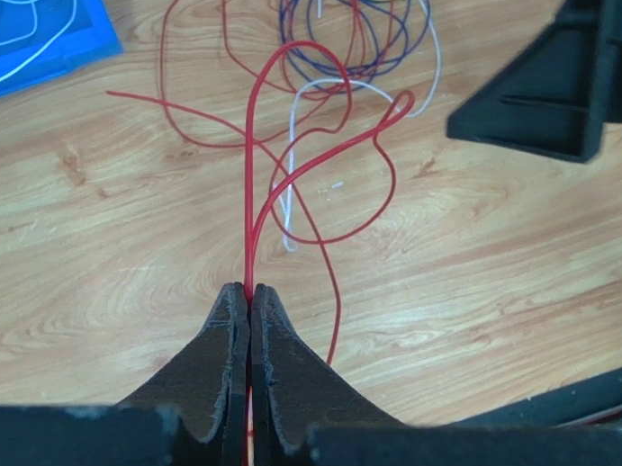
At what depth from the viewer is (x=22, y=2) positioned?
0.44 m

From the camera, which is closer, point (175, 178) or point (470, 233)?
point (175, 178)

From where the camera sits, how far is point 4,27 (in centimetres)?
43.4

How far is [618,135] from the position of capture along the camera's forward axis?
1.684 ft

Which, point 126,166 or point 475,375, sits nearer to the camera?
point 126,166

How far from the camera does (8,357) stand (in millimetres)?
436

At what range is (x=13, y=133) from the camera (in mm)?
438

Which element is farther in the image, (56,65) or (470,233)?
(470,233)

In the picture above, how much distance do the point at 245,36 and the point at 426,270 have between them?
0.24m

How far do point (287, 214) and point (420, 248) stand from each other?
0.369ft

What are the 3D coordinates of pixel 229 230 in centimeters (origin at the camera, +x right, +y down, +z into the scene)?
(-6.5, -0.2, 46.3)

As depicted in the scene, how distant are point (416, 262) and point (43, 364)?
1.010ft

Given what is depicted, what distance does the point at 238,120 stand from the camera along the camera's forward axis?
0.47 metres

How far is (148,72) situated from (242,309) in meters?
0.38

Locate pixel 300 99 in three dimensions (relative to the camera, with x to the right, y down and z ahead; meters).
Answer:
(-0.010, -0.108, 0.473)

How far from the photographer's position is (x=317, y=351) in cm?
47.3

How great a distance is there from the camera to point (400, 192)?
0.48 metres
